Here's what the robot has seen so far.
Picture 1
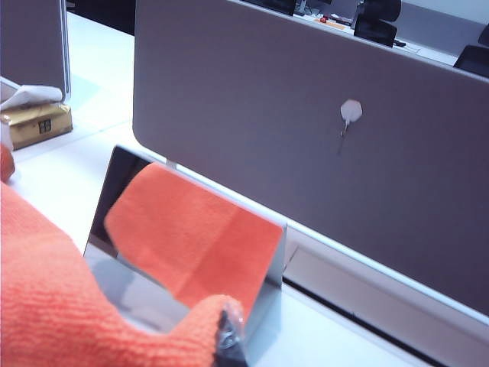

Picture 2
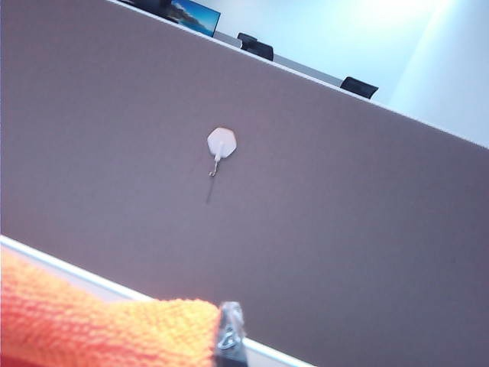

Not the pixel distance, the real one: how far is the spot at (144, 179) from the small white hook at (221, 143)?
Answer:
0.102 m
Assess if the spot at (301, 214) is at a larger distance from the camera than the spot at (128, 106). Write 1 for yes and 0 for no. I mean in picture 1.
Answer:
0
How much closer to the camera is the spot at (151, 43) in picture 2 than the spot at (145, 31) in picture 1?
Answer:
0.270 m
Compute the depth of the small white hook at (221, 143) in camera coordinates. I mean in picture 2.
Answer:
0.367 m
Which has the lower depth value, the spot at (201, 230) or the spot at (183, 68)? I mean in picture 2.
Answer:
the spot at (183, 68)
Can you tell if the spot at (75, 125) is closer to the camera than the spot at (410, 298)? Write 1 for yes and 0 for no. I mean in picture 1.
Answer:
0
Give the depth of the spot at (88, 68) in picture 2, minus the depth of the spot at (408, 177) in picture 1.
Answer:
-0.147 m
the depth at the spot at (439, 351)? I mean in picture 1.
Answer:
0.497 m
